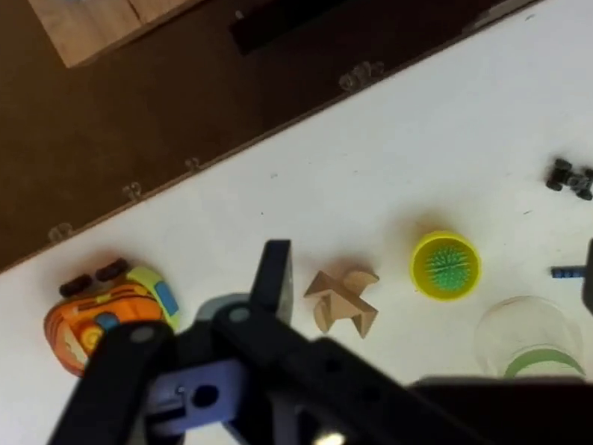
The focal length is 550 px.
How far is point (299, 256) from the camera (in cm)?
49.6
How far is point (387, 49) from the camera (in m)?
1.176
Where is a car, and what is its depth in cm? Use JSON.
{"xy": [107, 312], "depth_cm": 46.7}
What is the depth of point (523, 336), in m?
0.447
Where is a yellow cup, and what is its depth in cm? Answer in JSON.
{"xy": [445, 266], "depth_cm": 44.9}
